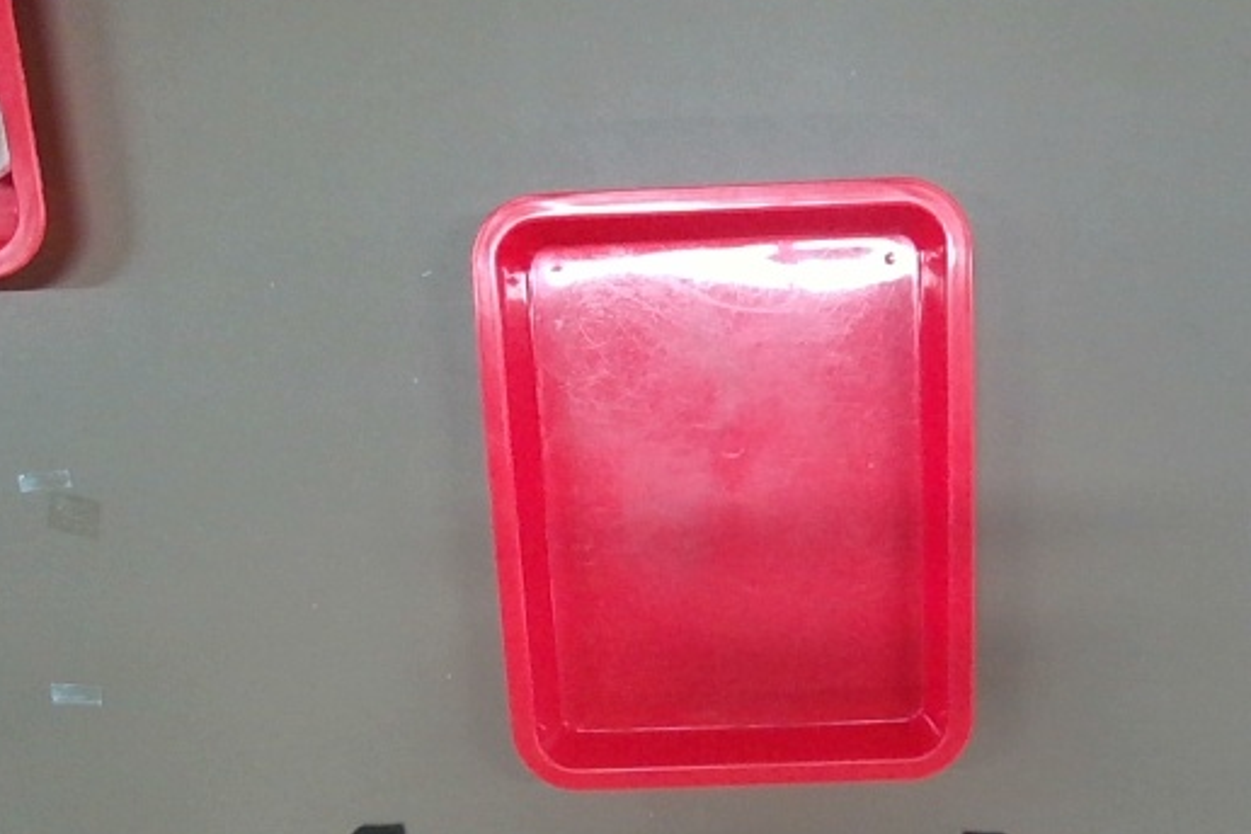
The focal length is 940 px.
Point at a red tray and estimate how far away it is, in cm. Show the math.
Location: (730, 391)
Endpoints: (719, 188), (741, 782)
Size in pixels = √((741 - 719)² + (782 - 188)²) = 594 px
Real size ≈ 32.9 cm
Distance from the camera = focal length × real size / size in pixels = 940 × 32.9 / 594 = 52.1 cm
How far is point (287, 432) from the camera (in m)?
0.54
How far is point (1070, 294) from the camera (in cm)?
52.2
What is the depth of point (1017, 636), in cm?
55.4
